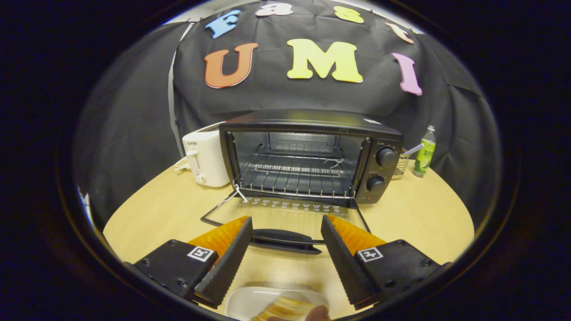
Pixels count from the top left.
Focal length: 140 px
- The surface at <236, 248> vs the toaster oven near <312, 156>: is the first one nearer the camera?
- Yes
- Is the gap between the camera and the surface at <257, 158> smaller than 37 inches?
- Yes
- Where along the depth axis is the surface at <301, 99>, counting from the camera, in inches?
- 21.8 inches
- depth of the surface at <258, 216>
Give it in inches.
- 9.7 inches
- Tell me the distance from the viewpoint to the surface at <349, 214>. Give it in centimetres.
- 24.7 centimetres
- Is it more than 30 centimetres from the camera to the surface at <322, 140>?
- Yes
